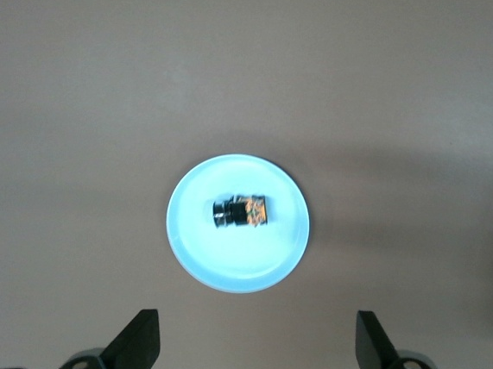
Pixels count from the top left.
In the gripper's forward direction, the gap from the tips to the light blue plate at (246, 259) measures twenty-nine centimetres.
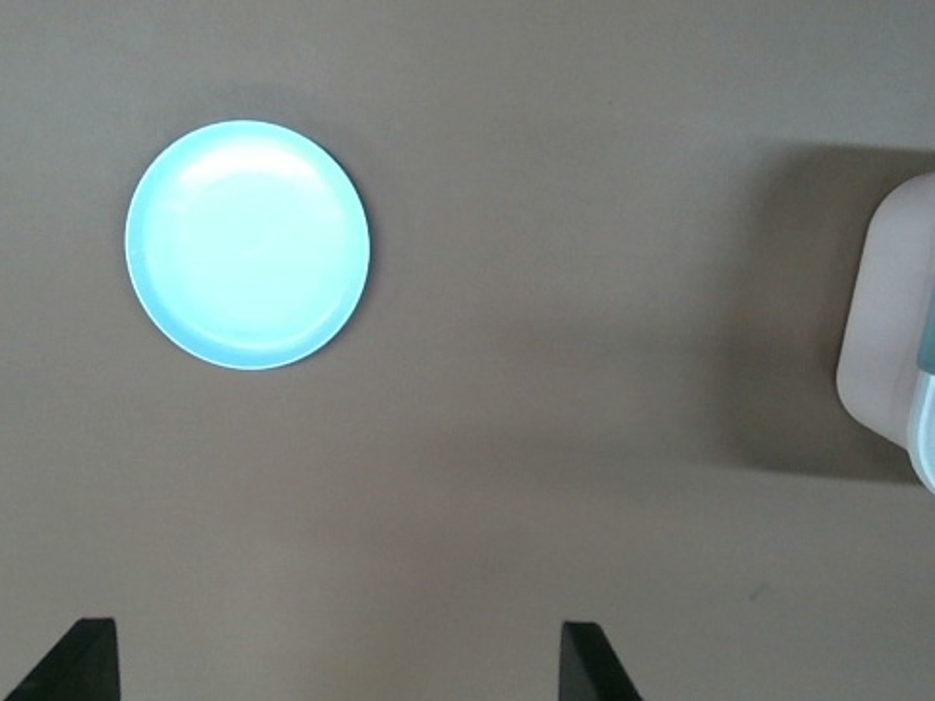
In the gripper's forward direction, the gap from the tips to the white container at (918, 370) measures twenty-nine centimetres.
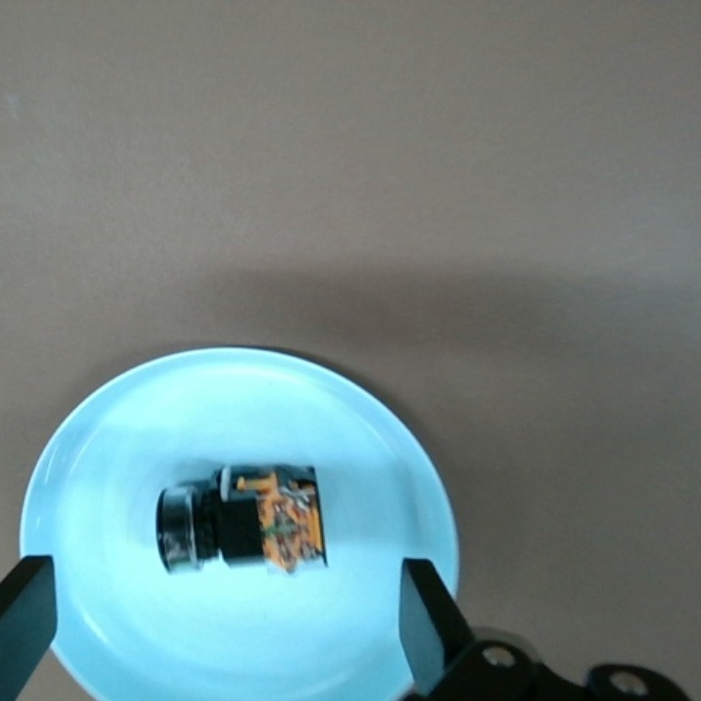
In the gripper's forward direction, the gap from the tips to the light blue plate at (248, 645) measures ten centimetres.
